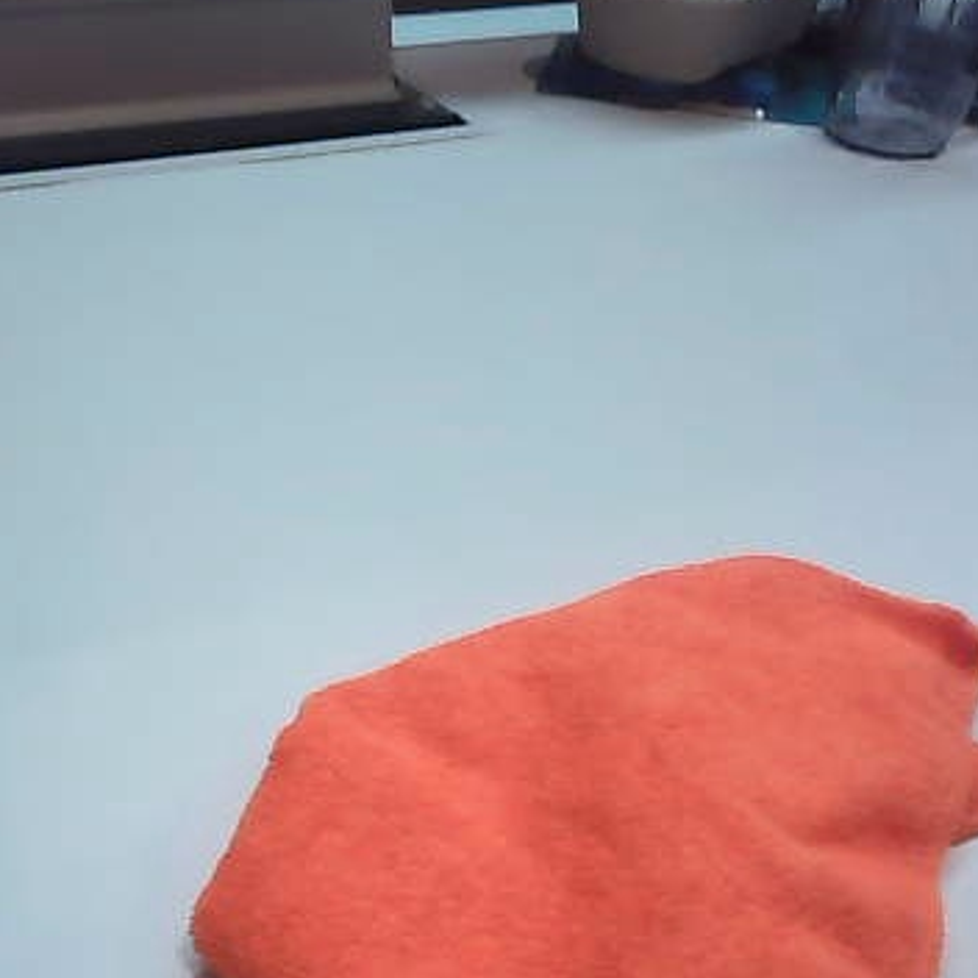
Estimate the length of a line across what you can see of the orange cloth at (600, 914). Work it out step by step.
True span ~ 14.5 cm
Edges: (216, 875), (937, 949)
Span in the image = sqrt((937 - 216)**2 + (949 - 875)**2) = 725 px
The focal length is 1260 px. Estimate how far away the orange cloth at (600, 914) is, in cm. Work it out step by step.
Depth = focal length * true span / span in the image = 1260 * 14.5 / 725 = 25.2 cm
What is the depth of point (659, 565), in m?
0.368
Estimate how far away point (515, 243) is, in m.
0.545
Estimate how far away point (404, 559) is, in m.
0.365
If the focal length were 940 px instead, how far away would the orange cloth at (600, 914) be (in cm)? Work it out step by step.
Depth = focal length * true span / span in the image = 940 * 14.5 / 725 = 18.8 cm
